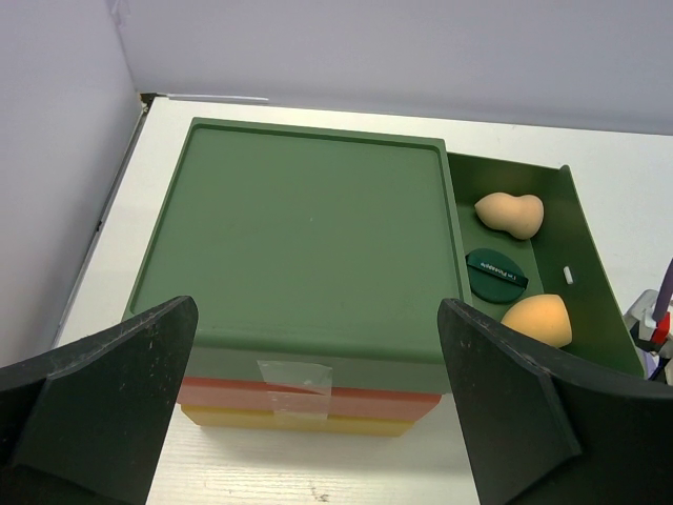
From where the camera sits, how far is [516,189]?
0.36 metres

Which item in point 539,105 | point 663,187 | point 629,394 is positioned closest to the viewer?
point 629,394

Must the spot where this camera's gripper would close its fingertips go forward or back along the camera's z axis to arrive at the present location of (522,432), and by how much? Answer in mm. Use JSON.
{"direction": "back", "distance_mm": 64}

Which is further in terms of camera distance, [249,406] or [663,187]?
[663,187]

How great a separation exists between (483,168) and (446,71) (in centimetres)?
39.3

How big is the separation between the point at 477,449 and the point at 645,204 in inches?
26.26

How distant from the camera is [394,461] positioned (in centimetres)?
39.2

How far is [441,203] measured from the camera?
28.8 centimetres

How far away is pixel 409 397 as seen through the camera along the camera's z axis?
10.94 inches

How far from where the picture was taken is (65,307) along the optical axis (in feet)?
1.65

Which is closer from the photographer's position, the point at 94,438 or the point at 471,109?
the point at 94,438

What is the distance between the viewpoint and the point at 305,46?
62.9 cm

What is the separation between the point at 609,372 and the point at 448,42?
0.66m

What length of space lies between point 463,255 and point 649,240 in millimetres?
469

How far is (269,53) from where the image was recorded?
0.64 m

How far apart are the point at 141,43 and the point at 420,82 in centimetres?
44.5

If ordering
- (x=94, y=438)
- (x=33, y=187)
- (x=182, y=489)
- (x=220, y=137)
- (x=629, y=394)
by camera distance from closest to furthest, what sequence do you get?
(x=629, y=394)
(x=94, y=438)
(x=220, y=137)
(x=182, y=489)
(x=33, y=187)

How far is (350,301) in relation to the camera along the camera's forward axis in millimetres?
241

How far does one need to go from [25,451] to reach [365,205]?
9.28 inches

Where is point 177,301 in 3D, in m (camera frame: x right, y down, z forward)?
(-0.052, 0.014, 0.137)

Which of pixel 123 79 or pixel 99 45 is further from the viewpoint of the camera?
pixel 123 79

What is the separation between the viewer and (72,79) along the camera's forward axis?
506mm

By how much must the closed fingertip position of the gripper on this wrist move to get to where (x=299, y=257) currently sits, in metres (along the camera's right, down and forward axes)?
(-0.015, -0.019, 0.105)

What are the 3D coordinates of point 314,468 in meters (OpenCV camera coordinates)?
(-0.016, 0.196, 0.384)

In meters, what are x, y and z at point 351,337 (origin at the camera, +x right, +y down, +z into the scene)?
(0.011, 0.043, 0.229)

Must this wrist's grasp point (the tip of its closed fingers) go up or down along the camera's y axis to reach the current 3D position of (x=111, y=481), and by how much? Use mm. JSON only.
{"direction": "down", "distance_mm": 35}

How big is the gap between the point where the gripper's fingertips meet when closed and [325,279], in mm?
98
